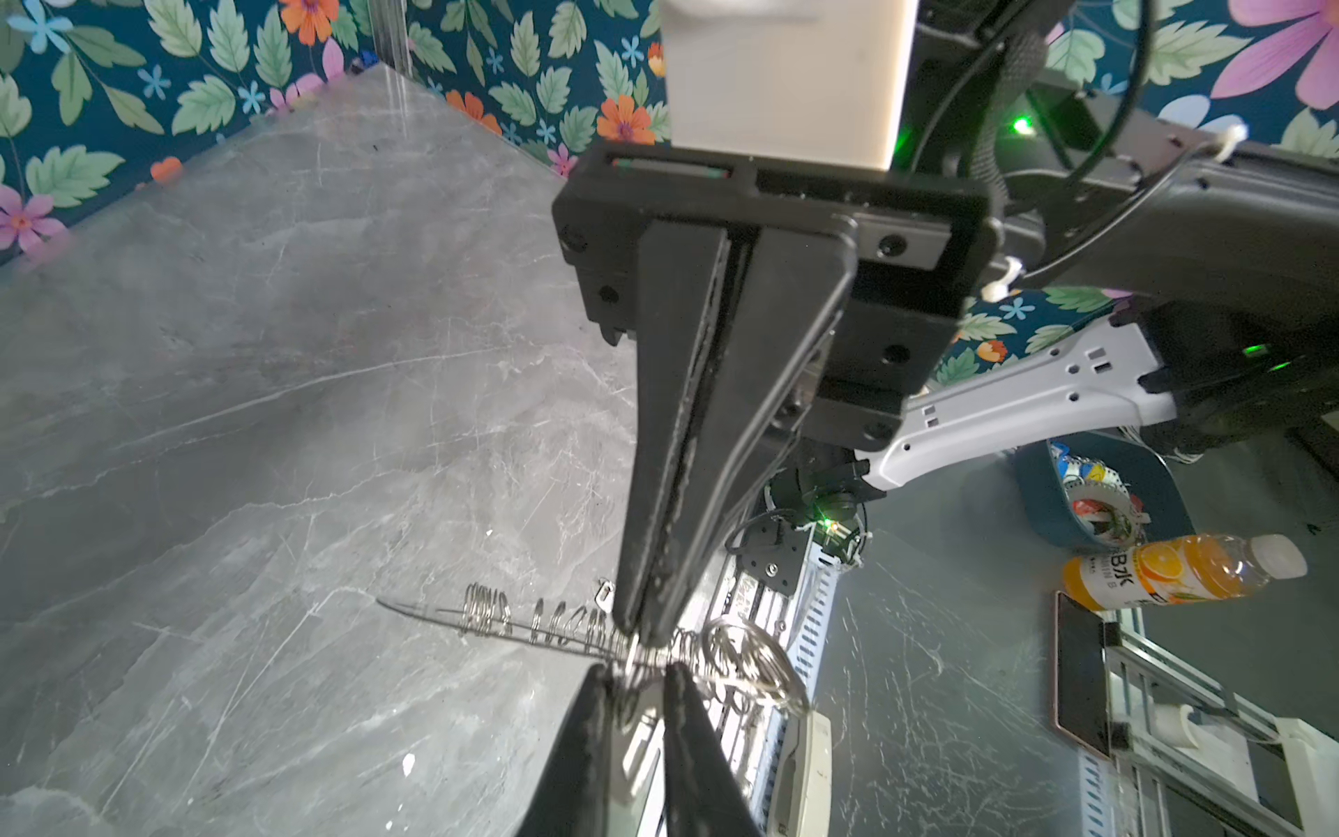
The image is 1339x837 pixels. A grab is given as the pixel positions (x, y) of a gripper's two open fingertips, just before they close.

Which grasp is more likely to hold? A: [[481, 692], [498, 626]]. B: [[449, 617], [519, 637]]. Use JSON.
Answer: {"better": "B", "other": "finger_hits_object"}

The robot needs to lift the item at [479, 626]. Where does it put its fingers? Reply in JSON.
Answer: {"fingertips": [[475, 653], [497, 591]]}

